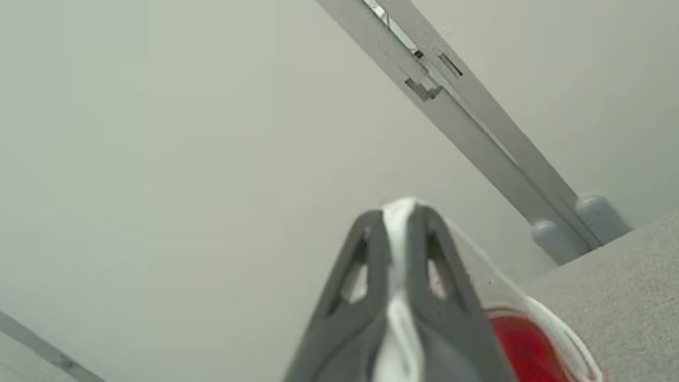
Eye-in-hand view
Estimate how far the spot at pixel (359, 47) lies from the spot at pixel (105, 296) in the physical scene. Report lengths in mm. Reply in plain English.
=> ~690 millimetres
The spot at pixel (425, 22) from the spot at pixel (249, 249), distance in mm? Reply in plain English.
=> About 451 millimetres apart.
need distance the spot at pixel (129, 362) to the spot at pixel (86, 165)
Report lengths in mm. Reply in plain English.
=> Best guess: 462 millimetres.
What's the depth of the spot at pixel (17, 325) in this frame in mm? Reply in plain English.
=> 1200 millimetres, roughly.
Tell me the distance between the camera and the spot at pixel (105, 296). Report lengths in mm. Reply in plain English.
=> It's 1071 millimetres away.
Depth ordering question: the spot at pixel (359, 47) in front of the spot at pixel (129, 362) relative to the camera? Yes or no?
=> yes
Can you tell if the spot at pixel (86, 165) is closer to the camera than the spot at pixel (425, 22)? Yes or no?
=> no
